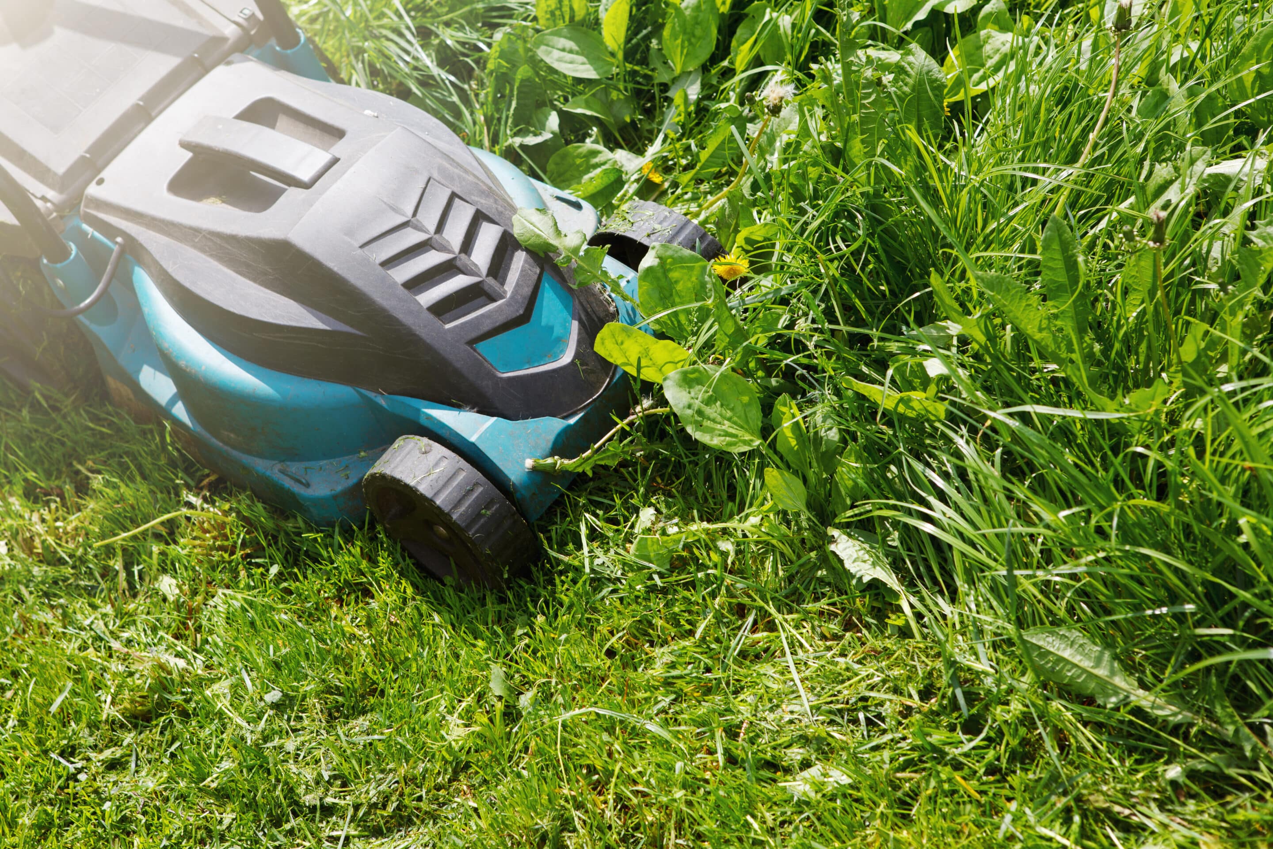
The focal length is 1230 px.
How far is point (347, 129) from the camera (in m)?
1.035
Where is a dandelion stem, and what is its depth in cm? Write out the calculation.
Position in the image: (597, 447)
Endpoints: (526, 470), (671, 407)
Span in pixels = √((671 − 526)² + (470 − 407)²) = 158 px
True span ≈ 12.2 cm
Distance from the camera = focal length × true span / span in pixels = 1230 × 12.2 / 158 = 95.0 cm
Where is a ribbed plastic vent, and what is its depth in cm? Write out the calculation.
Position in the image: (448, 255)
Endpoints: (391, 229), (516, 279)
Span in pixels = √((516 − 391)² + (279 − 229)²) = 135 px
True span ≈ 10.5 cm
Distance from the camera = focal length × true span / span in pixels = 1230 × 10.5 / 135 = 95.7 cm
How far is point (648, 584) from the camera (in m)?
0.959
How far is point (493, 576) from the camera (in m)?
0.964
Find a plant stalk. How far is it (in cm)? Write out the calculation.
Position in the image: (1098, 120)
Endpoints: (1058, 214), (1122, 33)
Span in pixels = √((1122 − 1058)² + (214 − 33)²) = 192 px
True span ≈ 14.0 cm
Distance from the camera = focal length × true span / span in pixels = 1230 × 14.0 / 192 = 89.7 cm
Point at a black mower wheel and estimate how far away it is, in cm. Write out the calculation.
Position in the image: (447, 514)
Endpoints: (377, 461), (520, 568)
Span in pixels = √((520 − 377)² + (568 − 461)²) = 179 px
True span ≈ 13.6 cm
Distance from the camera = focal length × true span / span in pixels = 1230 × 13.6 / 179 = 93.5 cm
